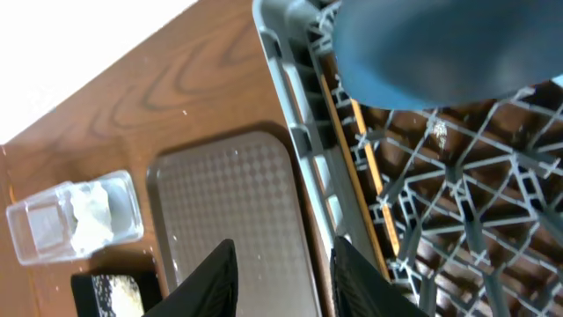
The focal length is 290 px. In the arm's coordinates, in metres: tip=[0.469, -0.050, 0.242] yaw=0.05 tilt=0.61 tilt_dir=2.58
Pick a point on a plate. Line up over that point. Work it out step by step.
Plate: at (422, 53)
Where the gripper would land: (393, 171)
Error right in the image ≈ 0.033 m
Error up in the image ≈ 0.089 m
Image right, in the arm's axes = (cos(yaw), sin(yaw)) = (cos(0.05), sin(0.05)) = (0.999, 0.050)
Image up, in the arm's axes = (-sin(yaw), cos(yaw)) = (-0.050, 0.999)
Move = error right × image right + error up × image up = 0.033 × (0.999, 0.050) + 0.089 × (-0.050, 0.999) = (0.029, 0.091) m
Target = tip + move = (0.469, -0.050) + (0.029, 0.091) = (0.498, 0.041) m
Distance to move = √(0.029² + 0.091²) = 0.096 m
Lined up already (within 0.02 m)? 0.096 ≥ 0.02, so no
